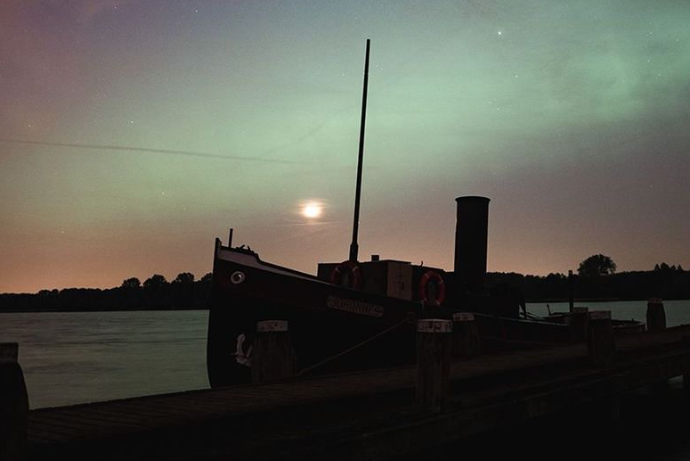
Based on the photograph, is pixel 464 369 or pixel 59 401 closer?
pixel 464 369

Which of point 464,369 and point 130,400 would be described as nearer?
point 130,400

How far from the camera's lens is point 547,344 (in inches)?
768

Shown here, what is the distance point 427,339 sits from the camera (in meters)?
8.97

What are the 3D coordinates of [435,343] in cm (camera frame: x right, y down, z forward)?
(111, 136, 897)

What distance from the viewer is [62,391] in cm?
3524

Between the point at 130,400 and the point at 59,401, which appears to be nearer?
the point at 130,400

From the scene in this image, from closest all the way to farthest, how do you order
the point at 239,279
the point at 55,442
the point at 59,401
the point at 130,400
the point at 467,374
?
the point at 55,442 → the point at 130,400 → the point at 467,374 → the point at 239,279 → the point at 59,401

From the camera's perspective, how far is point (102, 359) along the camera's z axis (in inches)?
2170

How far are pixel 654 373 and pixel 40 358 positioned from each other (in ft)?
174

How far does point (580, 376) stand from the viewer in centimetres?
1237

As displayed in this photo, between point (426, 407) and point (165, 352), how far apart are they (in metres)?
56.2

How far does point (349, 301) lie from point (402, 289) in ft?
7.77

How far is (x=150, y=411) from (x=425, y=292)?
42.2 feet

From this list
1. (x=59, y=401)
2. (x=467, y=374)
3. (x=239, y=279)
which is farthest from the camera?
(x=59, y=401)

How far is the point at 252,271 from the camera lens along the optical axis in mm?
17233

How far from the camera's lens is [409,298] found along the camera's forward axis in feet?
64.3

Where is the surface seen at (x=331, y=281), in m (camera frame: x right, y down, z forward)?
(-0.33, 1.42, 20.91)

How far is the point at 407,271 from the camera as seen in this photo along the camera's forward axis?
19.6m

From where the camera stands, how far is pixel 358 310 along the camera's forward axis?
17.6 m

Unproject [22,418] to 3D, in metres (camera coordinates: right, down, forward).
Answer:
(-2.05, 1.20, 5.05)

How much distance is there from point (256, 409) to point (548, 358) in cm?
768

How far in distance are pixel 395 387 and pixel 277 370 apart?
222cm
